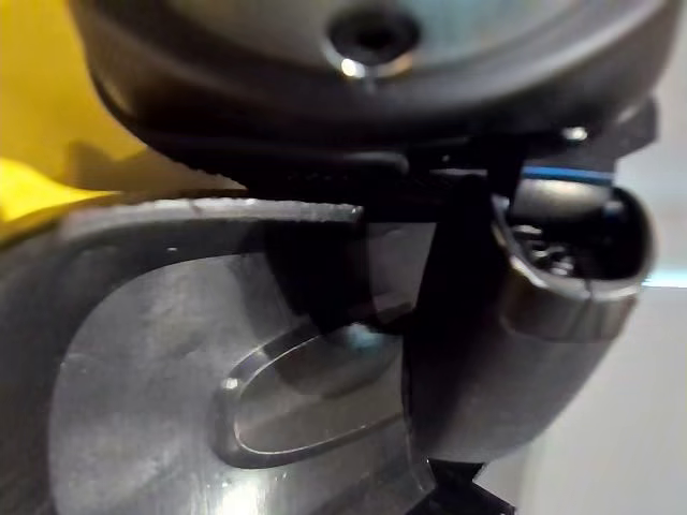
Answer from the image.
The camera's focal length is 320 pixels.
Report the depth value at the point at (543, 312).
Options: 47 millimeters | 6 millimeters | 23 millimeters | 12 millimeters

47 millimeters

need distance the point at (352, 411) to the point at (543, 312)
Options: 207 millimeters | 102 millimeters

102 millimeters

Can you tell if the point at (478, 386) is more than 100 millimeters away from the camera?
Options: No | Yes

No

